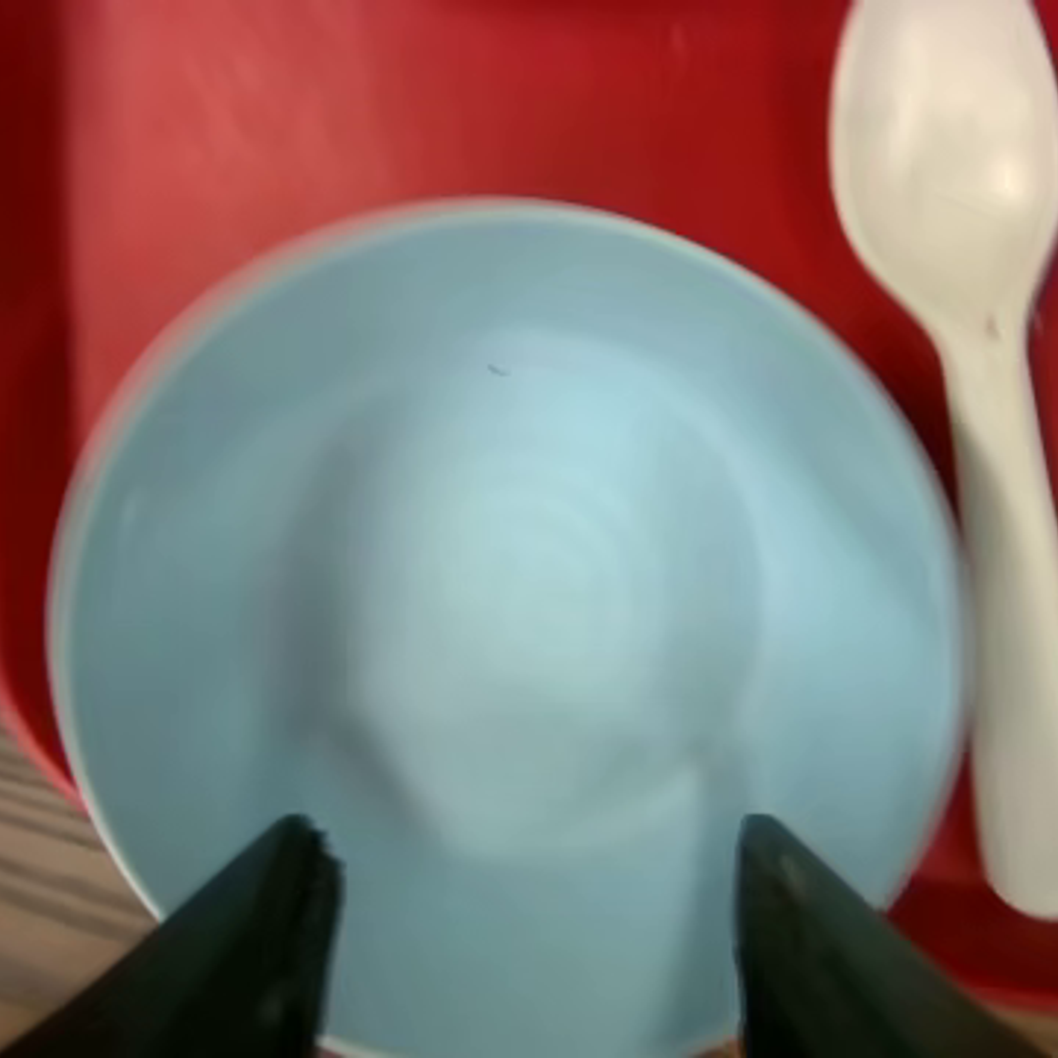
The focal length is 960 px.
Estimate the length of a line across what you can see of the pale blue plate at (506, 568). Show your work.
True size ≈ 11.9 cm
Edge pixels: (48, 630), (959, 630)
Size in pixels = 959 - 48 = 911 px
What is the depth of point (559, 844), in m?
0.152
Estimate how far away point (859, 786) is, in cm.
13.2
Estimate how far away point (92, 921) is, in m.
0.214
